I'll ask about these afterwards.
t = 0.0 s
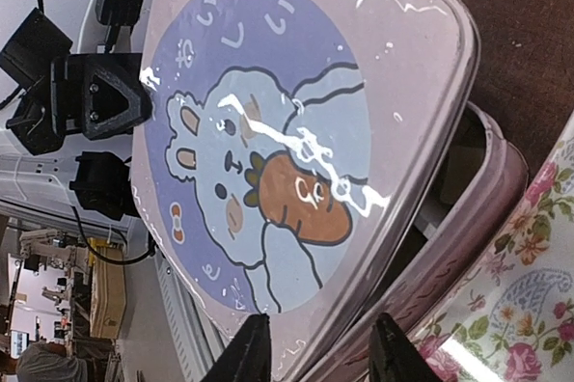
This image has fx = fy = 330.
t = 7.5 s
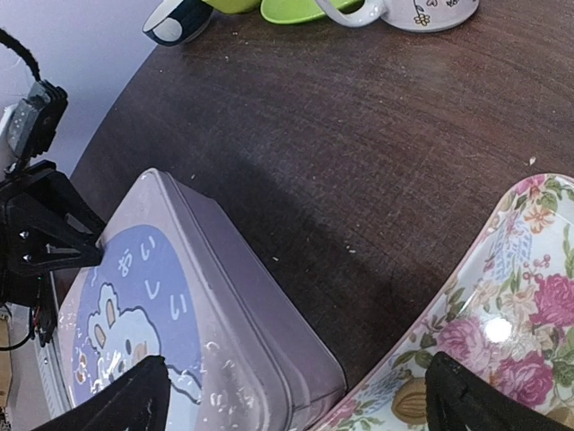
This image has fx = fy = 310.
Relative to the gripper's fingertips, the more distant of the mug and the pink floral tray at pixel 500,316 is the mug.
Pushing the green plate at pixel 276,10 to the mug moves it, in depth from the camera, closer
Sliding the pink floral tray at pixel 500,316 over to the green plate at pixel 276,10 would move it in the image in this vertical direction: up.
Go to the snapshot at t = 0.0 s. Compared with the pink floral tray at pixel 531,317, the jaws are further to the left in the image.
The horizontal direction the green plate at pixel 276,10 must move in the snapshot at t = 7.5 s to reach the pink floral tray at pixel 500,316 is right.
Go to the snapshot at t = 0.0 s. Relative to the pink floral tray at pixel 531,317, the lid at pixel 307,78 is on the left in the image.
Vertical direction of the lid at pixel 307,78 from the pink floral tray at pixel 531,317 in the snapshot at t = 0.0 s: up
